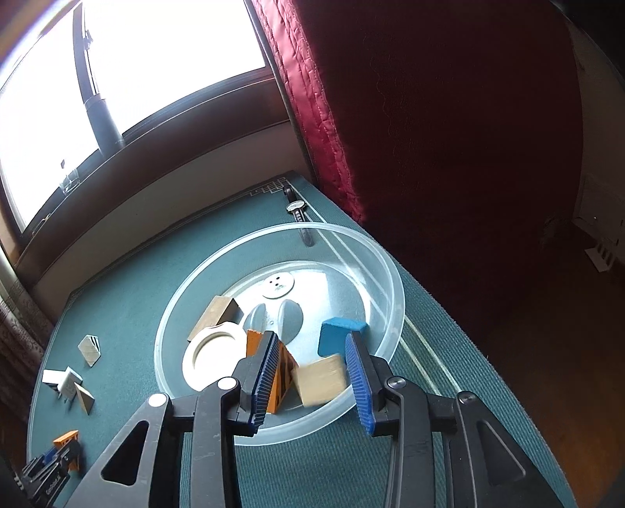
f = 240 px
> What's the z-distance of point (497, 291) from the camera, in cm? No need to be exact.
58
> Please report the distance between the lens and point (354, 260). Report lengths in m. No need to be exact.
0.25
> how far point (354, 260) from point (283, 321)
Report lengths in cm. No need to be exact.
10
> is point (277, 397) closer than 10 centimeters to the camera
no
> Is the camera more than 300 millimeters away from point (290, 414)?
no
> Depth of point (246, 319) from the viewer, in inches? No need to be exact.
9
